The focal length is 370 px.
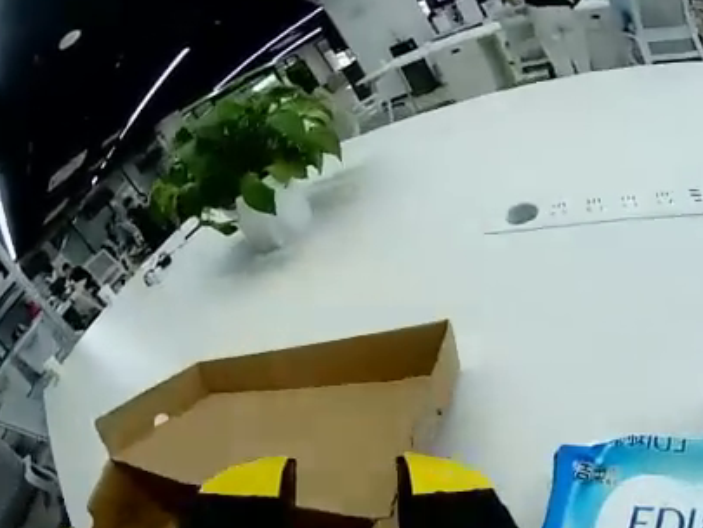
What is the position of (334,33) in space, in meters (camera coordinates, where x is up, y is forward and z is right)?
(3.663, 4.974, -0.251)

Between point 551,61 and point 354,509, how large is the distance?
2796 millimetres

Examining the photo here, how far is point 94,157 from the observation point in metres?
5.007

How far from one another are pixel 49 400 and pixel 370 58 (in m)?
5.441

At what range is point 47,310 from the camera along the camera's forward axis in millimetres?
1566

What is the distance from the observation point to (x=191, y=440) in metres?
0.266

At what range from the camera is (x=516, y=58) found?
2.312 meters

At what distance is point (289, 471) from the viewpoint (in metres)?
0.091

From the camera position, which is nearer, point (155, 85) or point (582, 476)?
point (582, 476)

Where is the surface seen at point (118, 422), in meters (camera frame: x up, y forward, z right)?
(-0.148, 0.276, -0.225)

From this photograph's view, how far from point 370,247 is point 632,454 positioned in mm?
409

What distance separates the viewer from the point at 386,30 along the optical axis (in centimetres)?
452.4

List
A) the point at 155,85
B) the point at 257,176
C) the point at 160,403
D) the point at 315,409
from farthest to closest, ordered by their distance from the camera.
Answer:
the point at 155,85 → the point at 257,176 → the point at 160,403 → the point at 315,409

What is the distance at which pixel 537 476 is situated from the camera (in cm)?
17.3

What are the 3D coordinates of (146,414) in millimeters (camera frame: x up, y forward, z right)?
(-148, 307, -209)

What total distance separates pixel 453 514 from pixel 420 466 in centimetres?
2.5

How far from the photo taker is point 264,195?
543 mm

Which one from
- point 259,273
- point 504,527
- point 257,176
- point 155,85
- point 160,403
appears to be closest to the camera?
point 504,527

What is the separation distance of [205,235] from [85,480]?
2.897 ft

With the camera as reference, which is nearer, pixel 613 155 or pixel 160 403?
pixel 160 403

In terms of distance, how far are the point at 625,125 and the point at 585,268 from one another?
324mm

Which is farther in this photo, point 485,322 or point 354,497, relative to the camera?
point 485,322

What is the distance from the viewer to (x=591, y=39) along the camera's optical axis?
5.738ft
